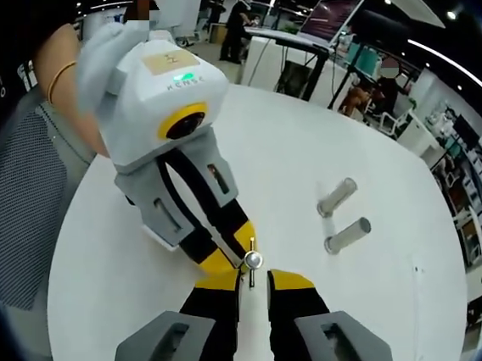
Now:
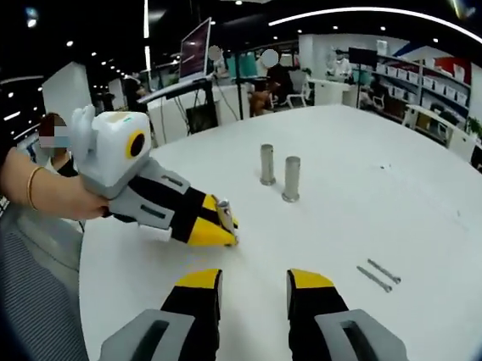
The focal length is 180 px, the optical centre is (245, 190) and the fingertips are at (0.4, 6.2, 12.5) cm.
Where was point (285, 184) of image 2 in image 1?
[338, 235]
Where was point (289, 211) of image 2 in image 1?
[323, 262]
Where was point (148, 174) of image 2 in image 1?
[192, 152]
